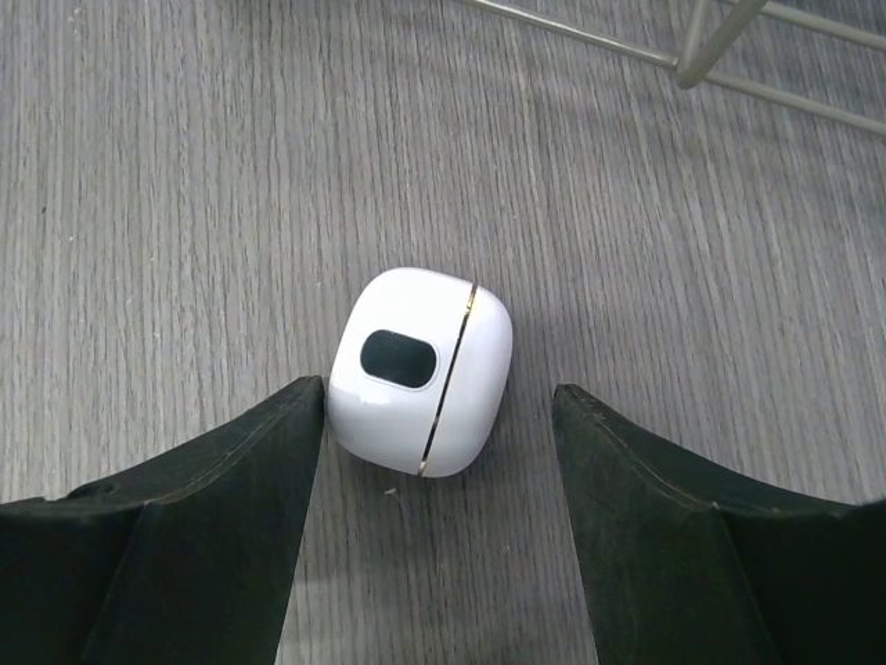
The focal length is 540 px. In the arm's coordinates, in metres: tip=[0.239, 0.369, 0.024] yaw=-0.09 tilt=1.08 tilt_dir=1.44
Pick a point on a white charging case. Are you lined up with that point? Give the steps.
White charging case: pixel (422, 359)
Where the gripper would land if lowered vertically: (435, 397)
Gap right in the image ≈ -0.004 m
Gap up in the image ≈ 0.008 m
Image right, in the arm's axes = (cos(yaw), sin(yaw)) = (cos(-0.09), sin(-0.09)) = (0.996, -0.090)
Image up, in the arm's axes = (-sin(yaw), cos(yaw)) = (0.090, 0.996)
Move = gap right · image right + gap up · image up = -0.004 · (0.996, -0.090) + 0.008 · (0.090, 0.996) = (-0.003, 0.008) m
New position = tip + move = (0.239, 0.369) + (-0.003, 0.008) = (0.236, 0.377) m
Distance to move = √((-0.003)² + 0.008²) = 0.009 m
Lined up (within 0.02 m)? 0.009 < 0.02, so yes
